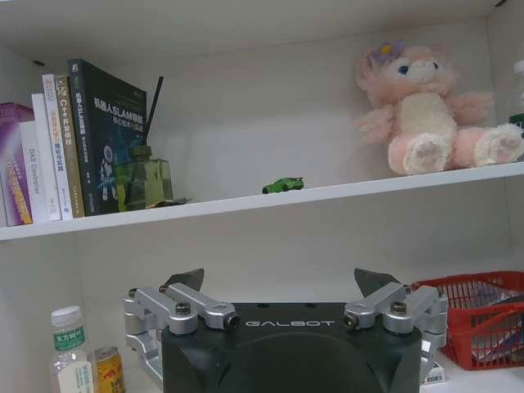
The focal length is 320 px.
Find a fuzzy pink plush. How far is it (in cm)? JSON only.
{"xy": [428, 124], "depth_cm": 56.1}
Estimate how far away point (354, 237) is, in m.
0.71
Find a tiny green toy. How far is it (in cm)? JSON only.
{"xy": [288, 183], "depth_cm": 55.3}
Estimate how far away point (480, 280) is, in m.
0.70
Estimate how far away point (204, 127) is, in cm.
70.7
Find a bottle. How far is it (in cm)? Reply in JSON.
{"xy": [144, 178], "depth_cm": 58.2}
